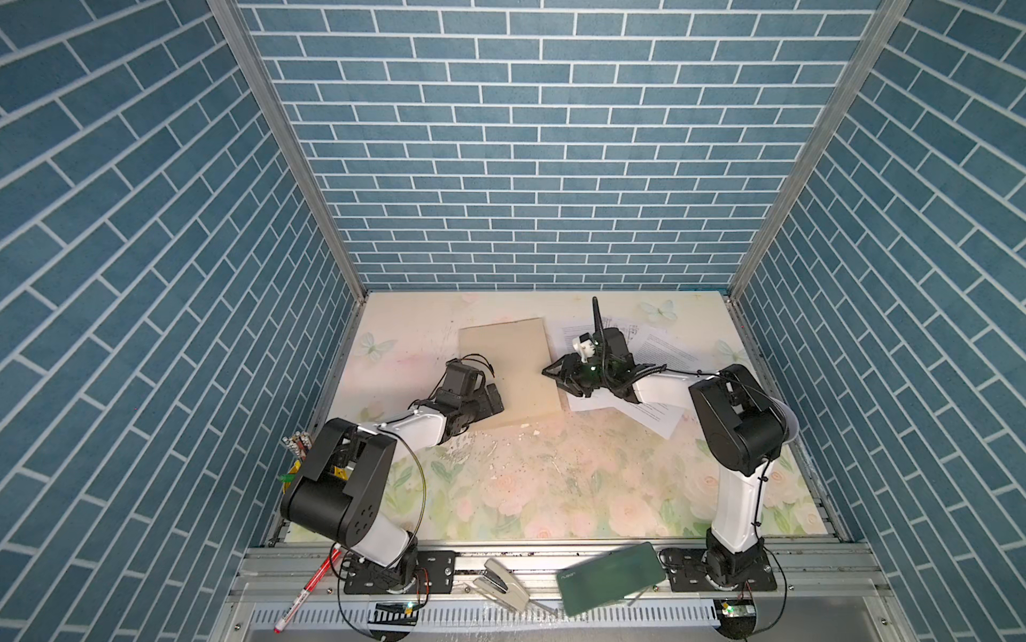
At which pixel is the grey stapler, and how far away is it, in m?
(497, 581), 0.724 m
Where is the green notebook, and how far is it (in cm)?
(596, 582), 73.8 cm
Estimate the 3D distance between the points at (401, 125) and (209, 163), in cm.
37.5
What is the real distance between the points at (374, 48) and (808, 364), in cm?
118.3
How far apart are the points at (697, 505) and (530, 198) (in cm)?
82.1
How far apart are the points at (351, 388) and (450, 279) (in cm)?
43.5
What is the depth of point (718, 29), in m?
0.75
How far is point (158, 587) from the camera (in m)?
0.59
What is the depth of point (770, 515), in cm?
82.6
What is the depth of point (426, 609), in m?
0.72
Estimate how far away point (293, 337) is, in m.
0.93
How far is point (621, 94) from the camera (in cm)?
84.0
